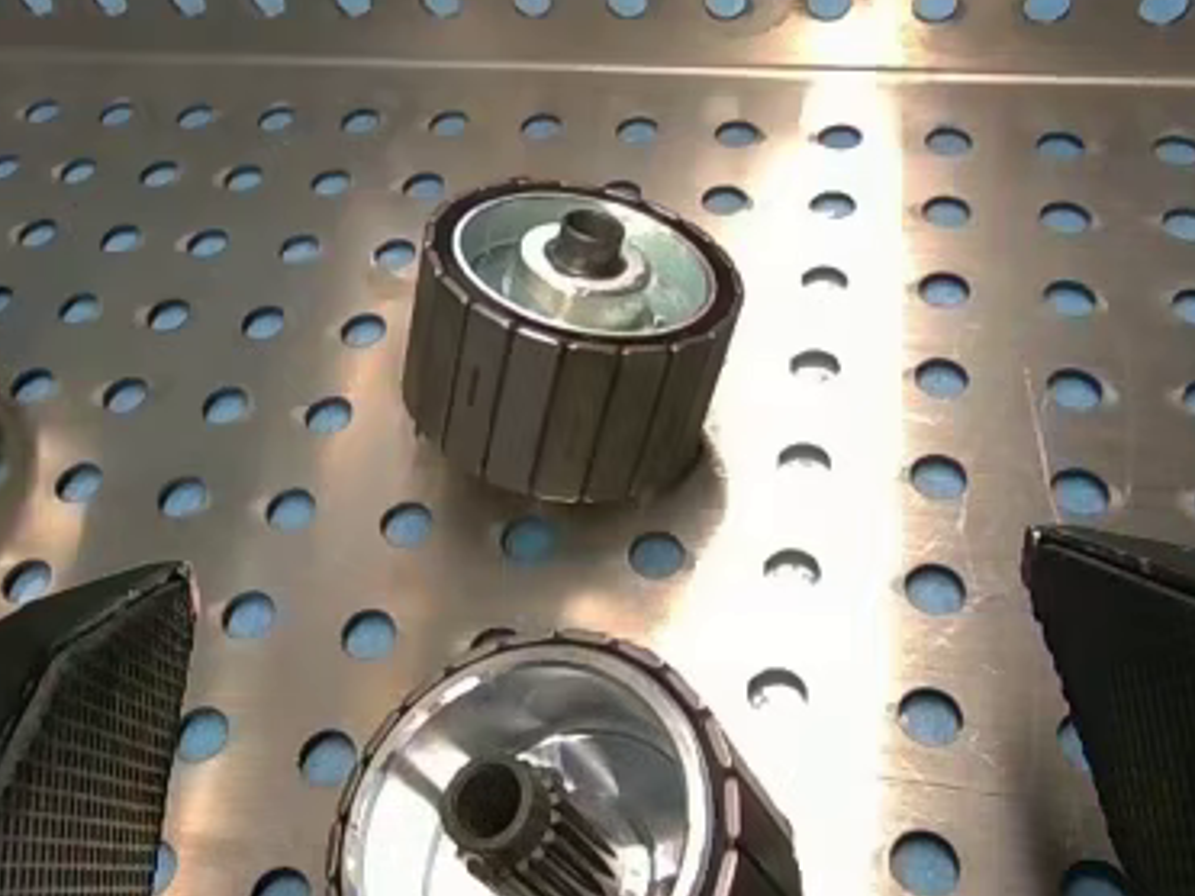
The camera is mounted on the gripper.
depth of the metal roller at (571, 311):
14.1 centimeters
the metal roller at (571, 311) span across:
3.5 centimeters
